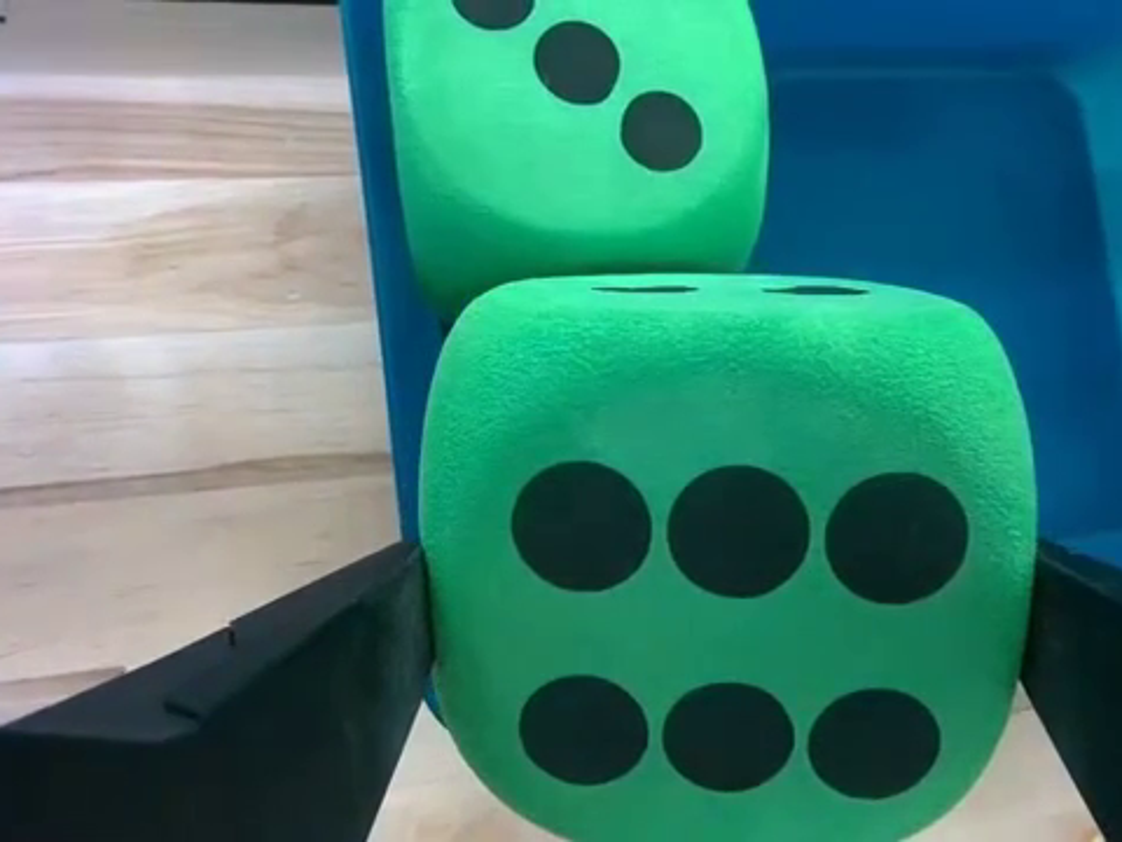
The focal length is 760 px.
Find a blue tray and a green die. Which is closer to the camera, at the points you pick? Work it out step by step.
Blue tray: at (1046, 153), depth ≈ 26.2 cm
Green die: at (728, 494), depth ≈ 9.1 cm
Compare the depths: 9.1 < 26.2
Answer: green die
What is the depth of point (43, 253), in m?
0.203
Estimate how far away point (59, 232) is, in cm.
20.4
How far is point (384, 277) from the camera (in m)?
0.158
